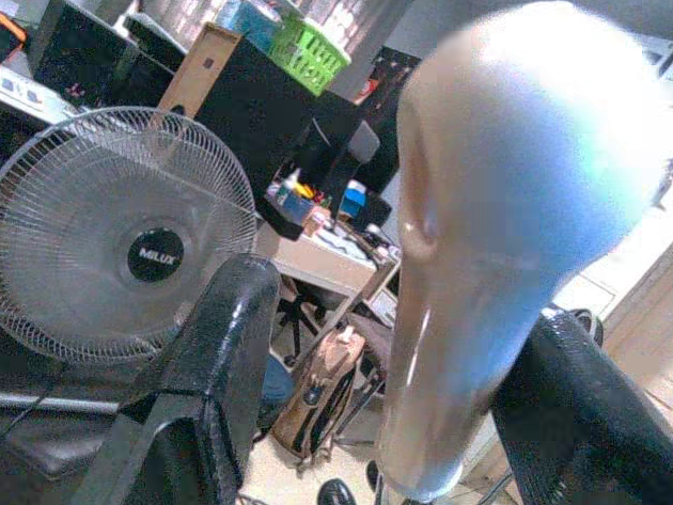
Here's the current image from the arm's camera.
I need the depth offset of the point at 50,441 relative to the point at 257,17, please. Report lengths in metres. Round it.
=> -0.33
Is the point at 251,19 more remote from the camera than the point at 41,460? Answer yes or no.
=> Yes
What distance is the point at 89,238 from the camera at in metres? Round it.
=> 0.70
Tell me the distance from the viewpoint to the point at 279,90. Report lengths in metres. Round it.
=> 1.03
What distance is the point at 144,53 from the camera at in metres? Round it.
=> 1.13
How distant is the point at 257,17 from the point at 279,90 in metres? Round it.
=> 0.19
